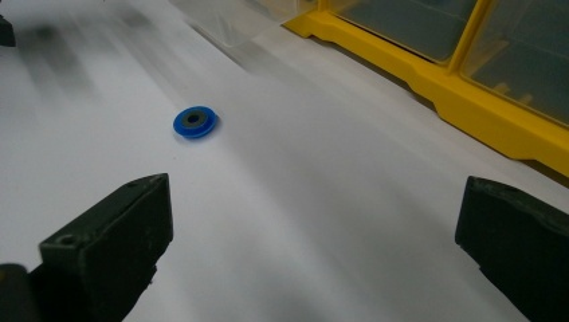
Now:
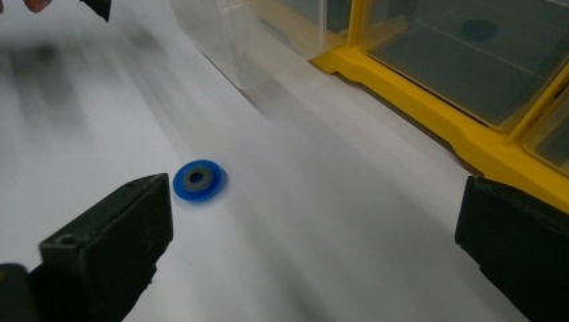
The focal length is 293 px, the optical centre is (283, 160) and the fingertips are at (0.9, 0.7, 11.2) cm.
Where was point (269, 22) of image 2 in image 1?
out of view
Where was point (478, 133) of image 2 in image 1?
[425, 67]
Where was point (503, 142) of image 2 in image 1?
[445, 73]
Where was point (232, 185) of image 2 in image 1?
[224, 126]
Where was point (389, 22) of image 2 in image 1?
out of view
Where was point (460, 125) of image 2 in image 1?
[411, 63]
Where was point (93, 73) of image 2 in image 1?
[92, 47]
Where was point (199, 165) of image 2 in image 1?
[196, 109]
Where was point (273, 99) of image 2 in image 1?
[256, 60]
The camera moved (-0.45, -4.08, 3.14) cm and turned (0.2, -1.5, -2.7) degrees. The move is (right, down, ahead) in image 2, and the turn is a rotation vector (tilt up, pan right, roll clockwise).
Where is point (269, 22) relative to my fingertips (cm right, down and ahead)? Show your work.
Match in image 1: out of view, so can't triangulate
Estimated depth ≈ 17.2 cm
Right of the camera = (x - centre x) · depth / focal length = (269 - 283) · 17.2 / 293 = -0.8 cm
Down from the camera = (y - centre y) · depth / focal length = (22 - 160) · 17.2 / 293 = -8.1 cm
From the fingertips = (right, down, depth) - fingertips = (-0.8, -8.1, 17.2) - (0.9, 0.7, 11.2) = (-1.7, -8.8, 6.0) cm
Between the fingers? no
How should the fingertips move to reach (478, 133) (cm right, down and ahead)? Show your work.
Match in image 1: (425, 67)
Lens distortion: small
Corrected for the turn = (425, 67) rotated by (-0.2, 1.5, 2.7) degrees = (439, 74)
Disparity in y = 74 - 133 = -59 px
Pixels from centre = 74 - 160 = -86 px
Depth = (focal length · move down - pixels from centre · move ahead) / disparity = (293 · (-4.08) - (-86) · 3.14) / (-59) = (-1195.44 - (-270.04)) / (-59) = -925.4 / (-59) = 15.7 cm
Right of the camera = (x - centre x) · depth / focal length = (478 - 283) · 15.7 / 293 = 10.4 cm
Down from the camera = (y - centre y) · depth / focal length = (133 - 160) · 15.7 / 293 = -1.4 cm
From the fingertips = (right, down, depth) - fingertips = (10.4, -1.4, 15.7) - (0.9, 0.7, 11.2) = (9.5, -2.1, 4.5) cm
Between the fingers? no
